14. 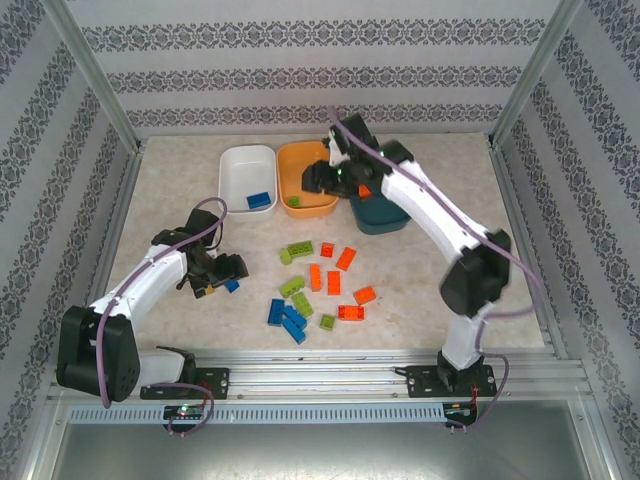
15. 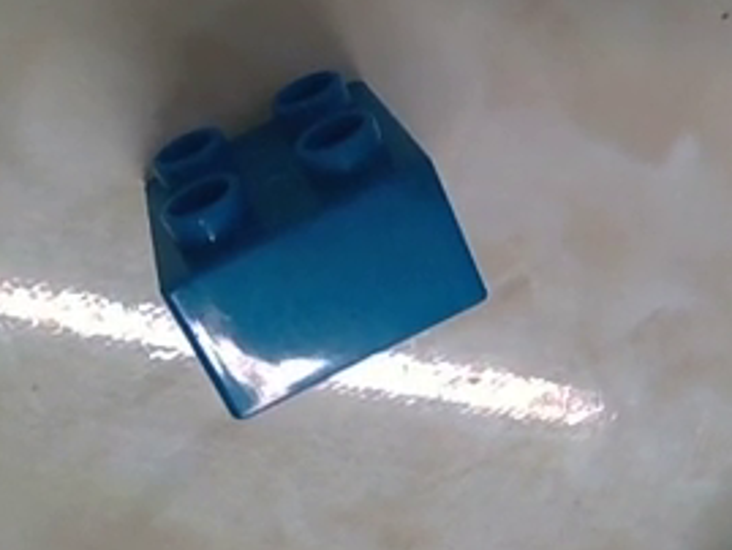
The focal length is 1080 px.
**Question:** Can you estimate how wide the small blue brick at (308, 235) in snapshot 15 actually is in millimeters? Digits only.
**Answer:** 31

